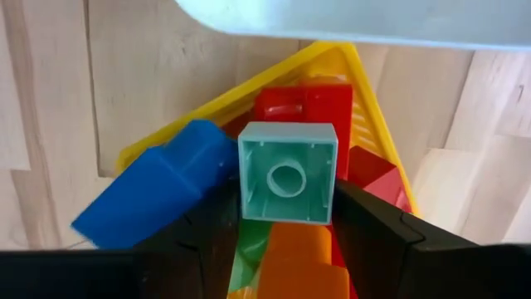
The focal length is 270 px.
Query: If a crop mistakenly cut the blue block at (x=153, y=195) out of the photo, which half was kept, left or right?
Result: right
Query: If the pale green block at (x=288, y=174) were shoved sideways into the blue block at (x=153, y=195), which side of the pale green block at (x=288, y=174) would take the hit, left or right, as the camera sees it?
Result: left
